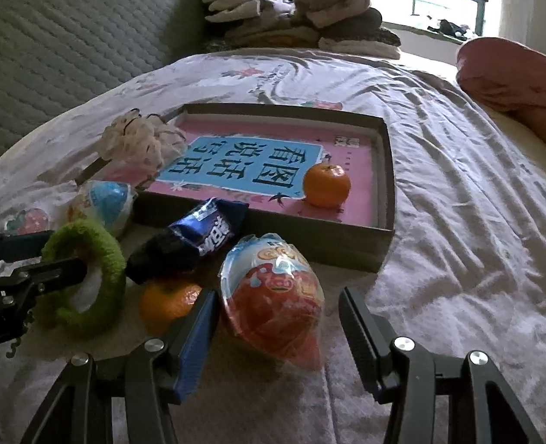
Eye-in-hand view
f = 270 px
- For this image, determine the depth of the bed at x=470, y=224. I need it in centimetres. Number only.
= 19.0
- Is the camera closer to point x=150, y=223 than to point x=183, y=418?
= no
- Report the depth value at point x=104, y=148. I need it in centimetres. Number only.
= 25.6
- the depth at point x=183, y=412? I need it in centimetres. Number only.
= 10.7
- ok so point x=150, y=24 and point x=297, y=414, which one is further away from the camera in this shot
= point x=150, y=24
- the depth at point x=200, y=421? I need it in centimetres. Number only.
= 10.4
